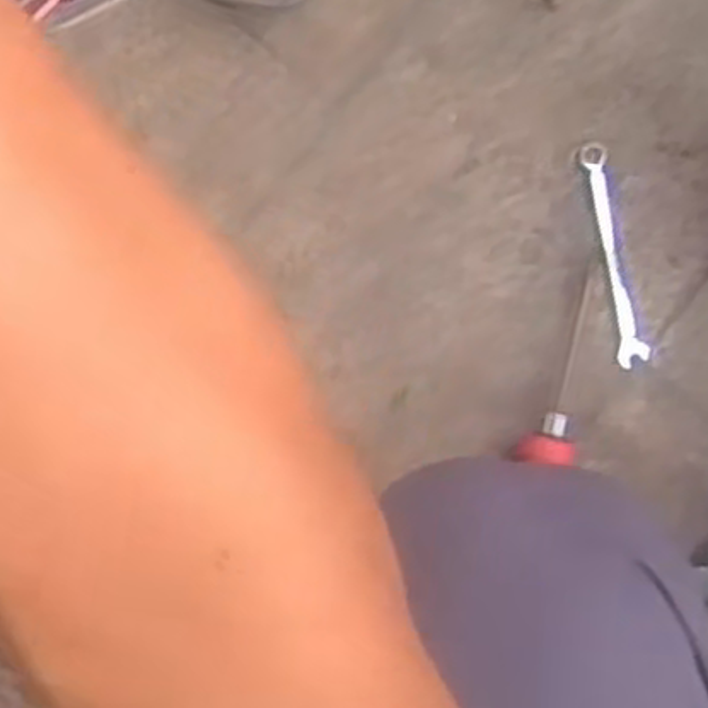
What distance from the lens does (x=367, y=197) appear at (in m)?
0.644

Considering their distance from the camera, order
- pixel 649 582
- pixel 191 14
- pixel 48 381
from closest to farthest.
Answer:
pixel 48 381, pixel 649 582, pixel 191 14

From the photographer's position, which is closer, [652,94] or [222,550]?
[222,550]

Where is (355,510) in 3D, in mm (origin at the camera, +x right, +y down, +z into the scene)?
(0, 31, 257)

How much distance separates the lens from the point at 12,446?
23.8cm

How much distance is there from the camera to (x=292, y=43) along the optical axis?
0.641 meters

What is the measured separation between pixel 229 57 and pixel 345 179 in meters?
0.082

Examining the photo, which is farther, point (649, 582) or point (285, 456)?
point (649, 582)

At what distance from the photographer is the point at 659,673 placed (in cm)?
37.8

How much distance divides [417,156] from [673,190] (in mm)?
130

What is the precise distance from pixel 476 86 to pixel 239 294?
408mm

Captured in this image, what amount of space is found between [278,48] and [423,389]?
184 millimetres

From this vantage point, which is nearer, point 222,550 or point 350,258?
point 222,550

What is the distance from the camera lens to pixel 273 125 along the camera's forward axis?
0.646 m

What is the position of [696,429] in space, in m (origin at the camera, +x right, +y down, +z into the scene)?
(0.171, 0.038, 0.641)

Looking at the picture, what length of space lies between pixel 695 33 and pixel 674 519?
9.62 inches

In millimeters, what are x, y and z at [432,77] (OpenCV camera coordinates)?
(39, -137, 640)

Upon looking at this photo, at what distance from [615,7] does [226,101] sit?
0.653ft

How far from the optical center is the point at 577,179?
0.640 metres

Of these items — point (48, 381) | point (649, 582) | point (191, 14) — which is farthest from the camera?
point (191, 14)

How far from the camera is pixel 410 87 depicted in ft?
2.102

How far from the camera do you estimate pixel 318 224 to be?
64.7cm

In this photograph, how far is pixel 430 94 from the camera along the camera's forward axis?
0.640 meters
